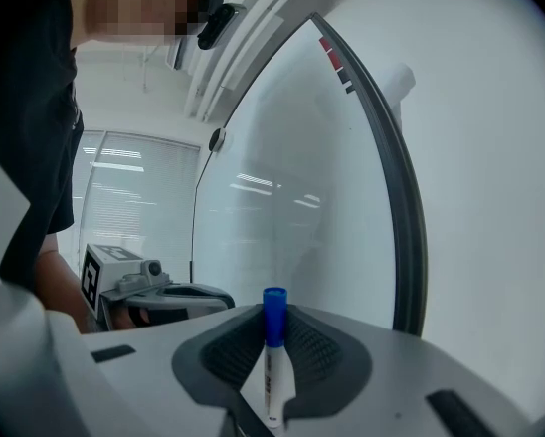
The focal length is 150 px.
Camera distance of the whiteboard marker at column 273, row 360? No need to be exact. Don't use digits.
four inches
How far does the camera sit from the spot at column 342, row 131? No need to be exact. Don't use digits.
five inches
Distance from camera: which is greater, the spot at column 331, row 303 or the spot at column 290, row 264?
the spot at column 290, row 264
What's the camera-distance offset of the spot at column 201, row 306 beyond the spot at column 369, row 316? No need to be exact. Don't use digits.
one inch
